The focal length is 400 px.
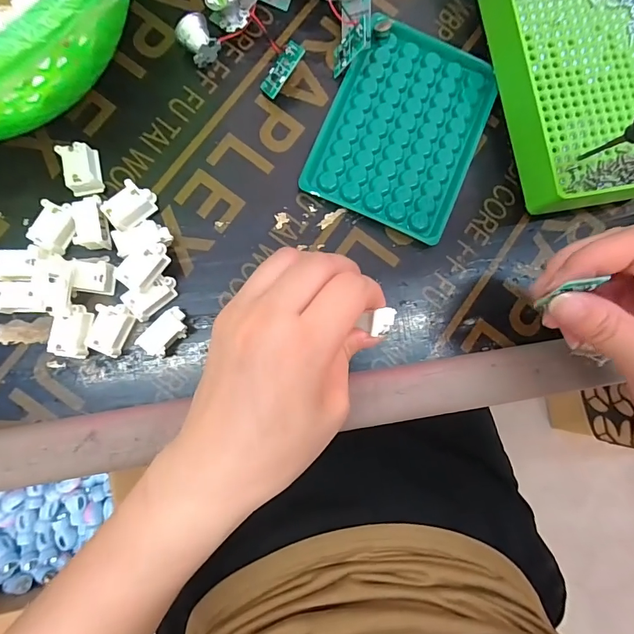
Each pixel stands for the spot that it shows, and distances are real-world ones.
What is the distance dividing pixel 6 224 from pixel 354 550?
30.5 centimetres

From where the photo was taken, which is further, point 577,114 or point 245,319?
point 577,114

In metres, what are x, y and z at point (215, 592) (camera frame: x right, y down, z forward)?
(-0.076, 0.207, 0.301)

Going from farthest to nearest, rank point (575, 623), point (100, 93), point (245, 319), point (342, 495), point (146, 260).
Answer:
point (575, 623), point (342, 495), point (100, 93), point (146, 260), point (245, 319)

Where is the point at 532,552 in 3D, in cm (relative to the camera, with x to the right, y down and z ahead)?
(17.7, 19.4, 32.4)

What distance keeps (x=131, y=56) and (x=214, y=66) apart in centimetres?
5.0

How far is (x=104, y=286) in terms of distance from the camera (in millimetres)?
231

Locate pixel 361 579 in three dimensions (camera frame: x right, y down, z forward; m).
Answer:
(0.030, 0.175, 0.266)

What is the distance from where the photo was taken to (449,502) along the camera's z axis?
12.36 inches

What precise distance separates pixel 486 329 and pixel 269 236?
14.9 cm

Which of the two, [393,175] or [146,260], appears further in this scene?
[393,175]

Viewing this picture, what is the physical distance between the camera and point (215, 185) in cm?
25.3

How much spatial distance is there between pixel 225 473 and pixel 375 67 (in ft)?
0.846

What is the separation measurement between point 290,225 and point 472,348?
0.138 m

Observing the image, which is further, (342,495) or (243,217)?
(342,495)

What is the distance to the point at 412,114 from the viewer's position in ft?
0.865

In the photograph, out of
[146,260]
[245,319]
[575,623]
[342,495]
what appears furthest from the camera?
[575,623]

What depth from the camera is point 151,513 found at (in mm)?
182

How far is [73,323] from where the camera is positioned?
22.5 centimetres

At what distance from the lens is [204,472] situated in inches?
6.86

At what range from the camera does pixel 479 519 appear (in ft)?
1.008

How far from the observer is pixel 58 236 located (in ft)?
0.761

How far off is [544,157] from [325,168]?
12.7 centimetres
